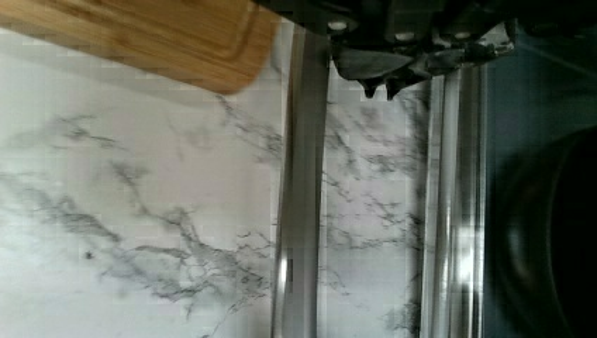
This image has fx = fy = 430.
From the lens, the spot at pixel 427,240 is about 12.9 inches away.
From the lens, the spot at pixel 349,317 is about 12.2 inches away.
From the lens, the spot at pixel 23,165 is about 9.1 inches away.
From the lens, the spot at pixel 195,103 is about 10.8 inches away.
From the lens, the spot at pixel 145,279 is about 10.0 inches away.
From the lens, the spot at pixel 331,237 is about 12.2 inches away.
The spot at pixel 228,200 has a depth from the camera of 11.0 inches.
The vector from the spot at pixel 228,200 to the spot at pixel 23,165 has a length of 4.5 inches.
